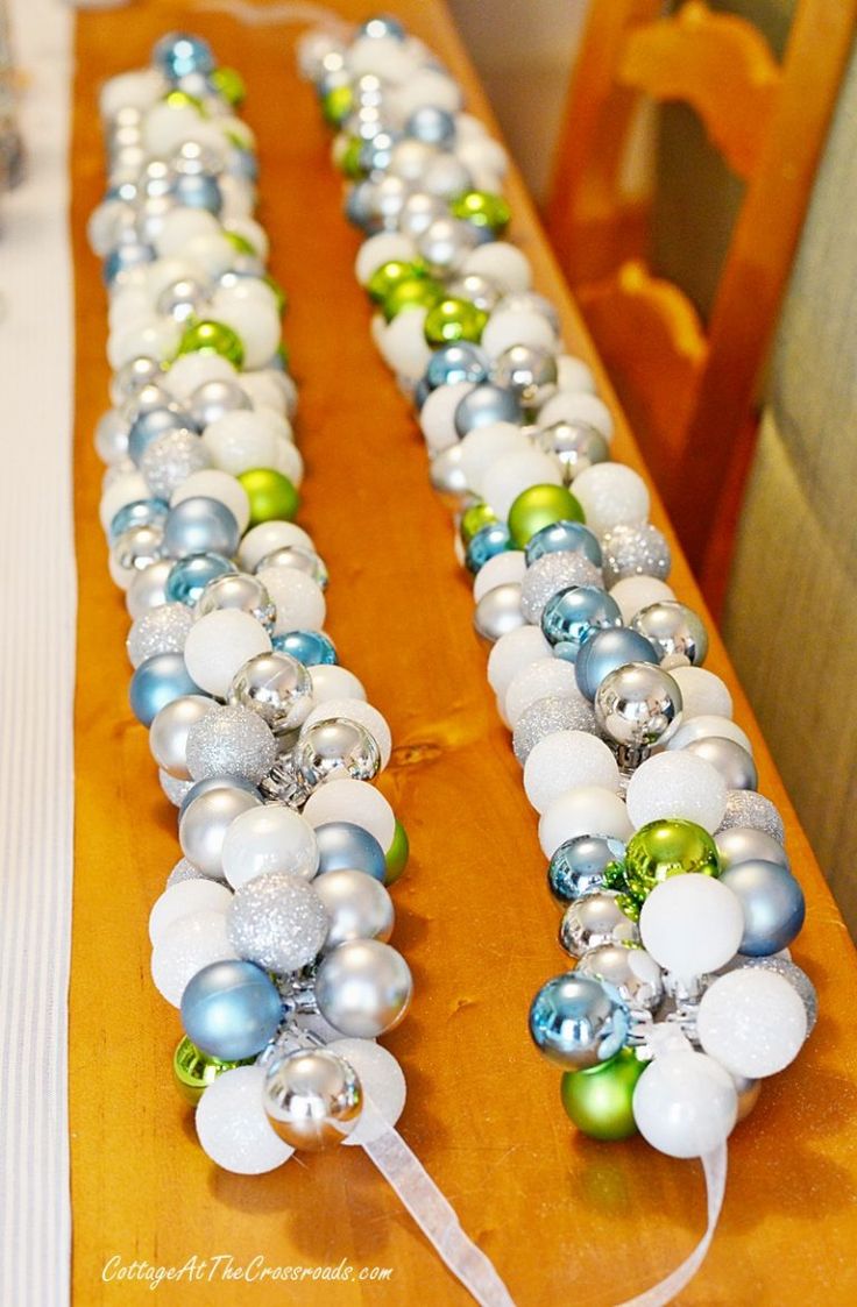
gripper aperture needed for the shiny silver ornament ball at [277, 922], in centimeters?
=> approximately 3 centimetres
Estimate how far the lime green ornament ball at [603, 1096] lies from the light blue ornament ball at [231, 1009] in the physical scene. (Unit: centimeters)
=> approximately 12 centimetres
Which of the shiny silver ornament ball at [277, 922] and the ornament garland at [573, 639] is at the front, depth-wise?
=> the shiny silver ornament ball
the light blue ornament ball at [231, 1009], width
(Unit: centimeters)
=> approximately 3 centimetres
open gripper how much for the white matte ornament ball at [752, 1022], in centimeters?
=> approximately 3 centimetres
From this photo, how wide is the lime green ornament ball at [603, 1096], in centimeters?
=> approximately 3 centimetres
